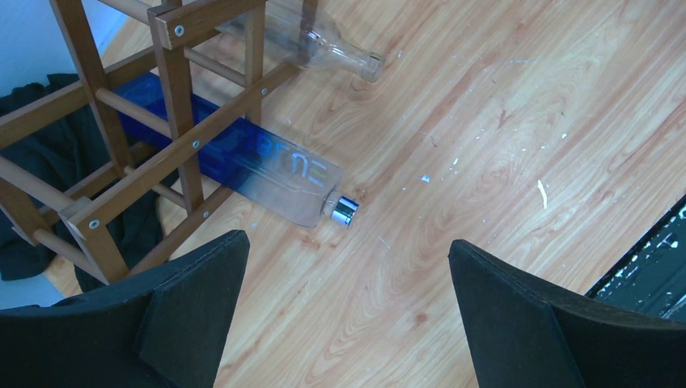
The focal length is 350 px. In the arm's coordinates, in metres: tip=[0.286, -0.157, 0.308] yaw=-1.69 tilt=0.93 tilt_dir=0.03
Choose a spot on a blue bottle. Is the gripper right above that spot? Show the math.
Blue bottle: at (243, 158)
Where the gripper would land: (395, 223)
Offset right in the picture ≈ -0.151 m
Offset up in the picture ≈ 0.067 m
Picture right, in the arm's axes = (cos(yaw), sin(yaw)) = (cos(-1.69), sin(-1.69)) = (-0.119, -0.993)
Picture up, in the arm's axes = (-sin(yaw), cos(yaw)) = (0.993, -0.119)
Move = offset right · picture right + offset up · picture up = -0.151 · (-0.119, -0.993) + 0.067 · (0.993, -0.119) = (0.085, 0.142) m
New position = tip + move = (0.286, -0.157) + (0.085, 0.142) = (0.371, -0.015) m
Distance to move = √(0.085² + 0.142²) = 0.165 m
Lined up (within 0.02 m)? 0.165 ≥ 0.02, so no
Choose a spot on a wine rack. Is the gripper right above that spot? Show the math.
Wine rack: at (182, 121)
Where the gripper would land: (395, 223)
Offset right in the picture ≈ -0.169 m
Offset up in the picture ≈ 0.086 m
Picture right, in the arm's axes = (cos(yaw), sin(yaw)) = (cos(-1.69), sin(-1.69)) = (-0.119, -0.993)
Picture up, in the arm's axes = (-sin(yaw), cos(yaw)) = (0.993, -0.119)
Move = offset right · picture right + offset up · picture up = -0.169 · (-0.119, -0.993) + 0.086 · (0.993, -0.119) = (0.106, 0.158) m
New position = tip + move = (0.286, -0.157) + (0.106, 0.158) = (0.392, 0.001) m
Distance to move = √(0.106² + 0.158²) = 0.190 m
Lined up (within 0.02 m)? 0.190 ≥ 0.02, so no
